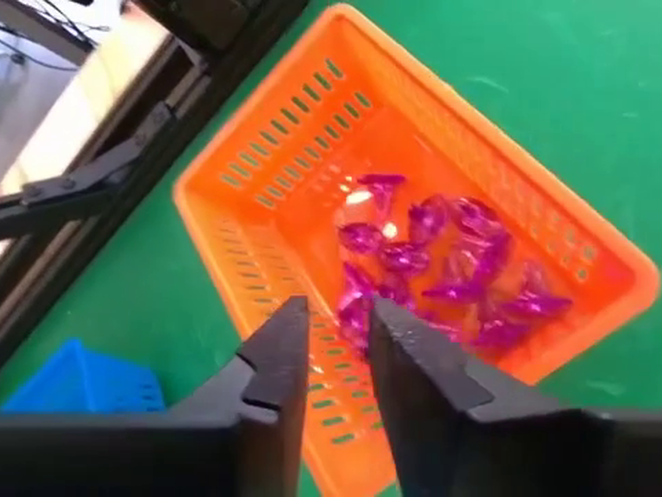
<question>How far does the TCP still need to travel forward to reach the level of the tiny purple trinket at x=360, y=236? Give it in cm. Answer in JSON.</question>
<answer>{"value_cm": 10.5}</answer>
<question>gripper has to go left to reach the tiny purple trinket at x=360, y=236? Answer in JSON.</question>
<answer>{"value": false}</answer>
